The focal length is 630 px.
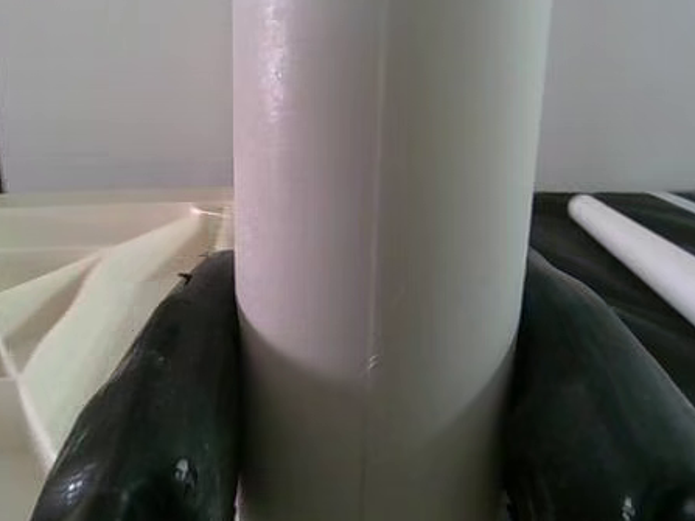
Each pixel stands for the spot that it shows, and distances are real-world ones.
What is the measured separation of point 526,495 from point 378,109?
0.04 meters

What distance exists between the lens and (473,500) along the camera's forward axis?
0.245 ft

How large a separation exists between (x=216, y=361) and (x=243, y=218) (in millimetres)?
16

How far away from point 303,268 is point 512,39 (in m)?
0.03

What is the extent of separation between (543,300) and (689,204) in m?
0.60

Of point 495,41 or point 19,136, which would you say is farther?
point 19,136

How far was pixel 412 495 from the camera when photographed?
71 mm

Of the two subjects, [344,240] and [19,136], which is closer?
[344,240]

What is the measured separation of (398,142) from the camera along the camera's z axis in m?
0.06

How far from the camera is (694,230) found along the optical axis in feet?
1.68

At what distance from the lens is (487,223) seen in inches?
2.55

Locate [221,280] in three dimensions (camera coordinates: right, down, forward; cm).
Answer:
(-1.6, 0.2, 7.7)

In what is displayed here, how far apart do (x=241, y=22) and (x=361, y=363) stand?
38 millimetres

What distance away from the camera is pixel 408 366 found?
0.07 metres

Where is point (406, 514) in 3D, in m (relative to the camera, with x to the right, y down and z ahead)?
(0.006, 0.028, 0.072)

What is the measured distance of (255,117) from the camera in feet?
0.22

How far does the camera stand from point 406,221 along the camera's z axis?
2.44 inches

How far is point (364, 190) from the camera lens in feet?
0.20

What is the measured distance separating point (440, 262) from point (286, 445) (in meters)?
0.03

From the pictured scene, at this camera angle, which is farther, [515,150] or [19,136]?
[19,136]

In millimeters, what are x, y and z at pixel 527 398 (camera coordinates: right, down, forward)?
(19, 14, 69)
